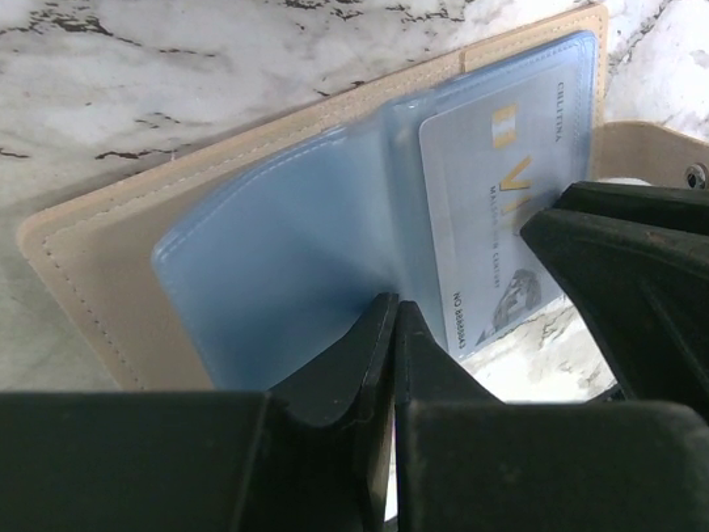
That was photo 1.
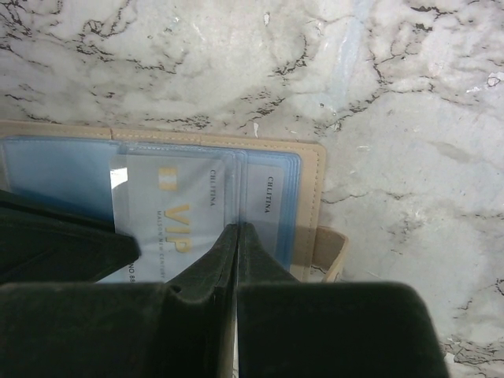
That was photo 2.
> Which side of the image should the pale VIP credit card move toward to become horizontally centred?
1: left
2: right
2
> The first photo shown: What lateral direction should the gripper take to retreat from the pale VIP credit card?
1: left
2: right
1
